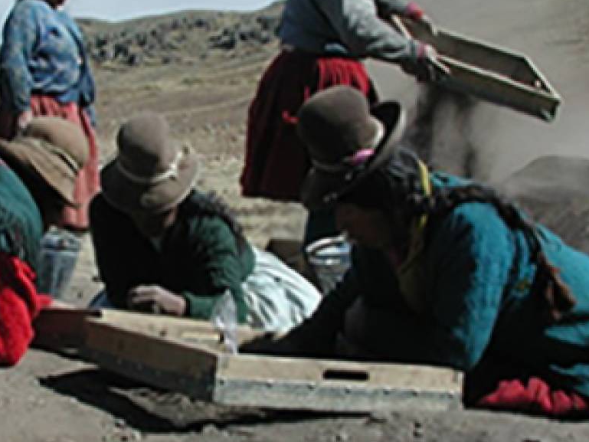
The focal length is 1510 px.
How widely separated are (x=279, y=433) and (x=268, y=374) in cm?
18

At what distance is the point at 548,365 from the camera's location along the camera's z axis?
4549 mm

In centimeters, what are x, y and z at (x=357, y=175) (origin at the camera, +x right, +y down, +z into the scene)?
(17, -13, 415)

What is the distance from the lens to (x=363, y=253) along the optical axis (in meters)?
4.58

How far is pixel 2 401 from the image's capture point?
4724 millimetres

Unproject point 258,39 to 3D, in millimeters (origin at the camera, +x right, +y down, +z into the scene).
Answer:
(-1207, -6078, 50494)

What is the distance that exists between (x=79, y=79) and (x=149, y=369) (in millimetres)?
3328

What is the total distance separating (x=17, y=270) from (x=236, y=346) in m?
0.77

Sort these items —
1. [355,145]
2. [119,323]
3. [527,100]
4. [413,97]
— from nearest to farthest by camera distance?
[355,145] → [119,323] → [527,100] → [413,97]

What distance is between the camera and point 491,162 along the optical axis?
29.6 feet

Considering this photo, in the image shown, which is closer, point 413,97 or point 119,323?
point 119,323

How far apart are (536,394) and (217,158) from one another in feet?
44.4

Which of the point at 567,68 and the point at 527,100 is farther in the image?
the point at 567,68

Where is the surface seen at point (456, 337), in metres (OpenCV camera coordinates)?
(0.45, 0.33, 4.25)

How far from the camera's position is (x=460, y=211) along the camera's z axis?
165 inches

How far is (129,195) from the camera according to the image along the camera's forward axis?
5.10 metres

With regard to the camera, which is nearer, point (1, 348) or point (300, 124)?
point (300, 124)

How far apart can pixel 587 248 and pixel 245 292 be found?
271 cm

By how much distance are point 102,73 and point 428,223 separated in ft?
147

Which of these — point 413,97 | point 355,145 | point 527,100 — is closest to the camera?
point 355,145

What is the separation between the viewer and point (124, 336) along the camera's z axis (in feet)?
15.7

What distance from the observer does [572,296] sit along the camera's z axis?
14.2 feet

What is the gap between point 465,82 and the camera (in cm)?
690
